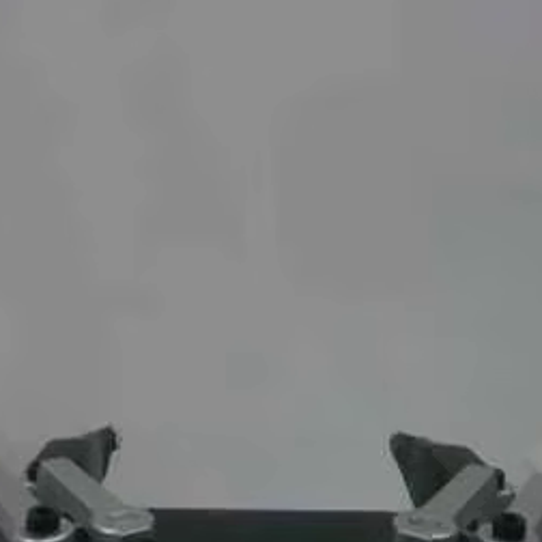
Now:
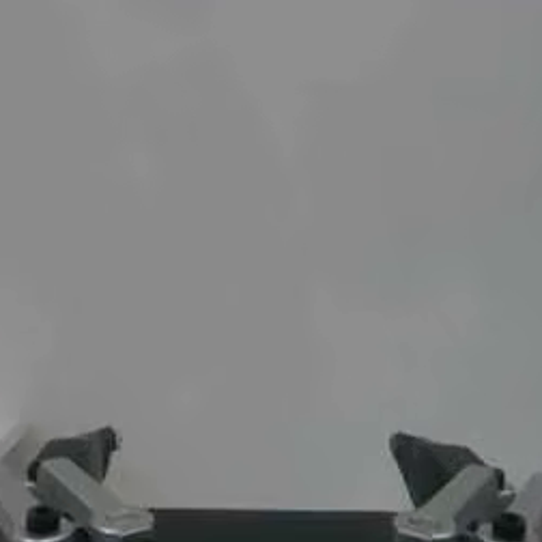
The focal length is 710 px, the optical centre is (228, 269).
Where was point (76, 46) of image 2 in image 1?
[29, 52]
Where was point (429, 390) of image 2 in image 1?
[378, 401]
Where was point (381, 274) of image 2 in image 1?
[332, 285]
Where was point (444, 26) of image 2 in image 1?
[395, 42]
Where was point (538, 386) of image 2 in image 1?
[485, 397]
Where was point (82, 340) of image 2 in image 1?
[32, 350]
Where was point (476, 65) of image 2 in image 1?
[426, 80]
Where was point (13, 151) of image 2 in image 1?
out of view
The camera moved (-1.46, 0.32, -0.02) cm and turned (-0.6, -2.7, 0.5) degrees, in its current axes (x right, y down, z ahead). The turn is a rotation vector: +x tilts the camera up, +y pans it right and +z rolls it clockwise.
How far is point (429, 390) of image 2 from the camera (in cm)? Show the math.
In image 1: (378, 401)
Lens distortion: small
Corrected for the turn = (378, 401) rotated by (0.6, 2.7, -0.5) degrees = (414, 393)
Parallax in x = 414 - 429 = -15 px
Pixels from centre = 414 - 228 = 186 px
Depth = (focal length * move right - pixels from centre * move ahead) / parallax = (710 * (-1.46) - 186 * (-0.02)) / (-15) = (-1036.6 - (-3.72)) / (-15) = -1032.88 / (-15) = 68.9 cm
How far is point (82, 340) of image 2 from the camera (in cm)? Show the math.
In image 1: (32, 350)
Lens distortion: small
Corrected for the turn = (32, 350) rotated by (0.6, 2.7, -0.5) degrees = (68, 343)
Parallax in x = 68 - 82 = -14 px
Pixels from centre = 68 - 228 = -160 px
Depth = (focal length * move right - pixels from centre * move ahead) / parallax = (710 * (-1.46) - (-160) * (-0.02)) / (-14) = (-1036.6 - 3.2) / (-14) = -1039.8 / (-14) = 74.3 cm
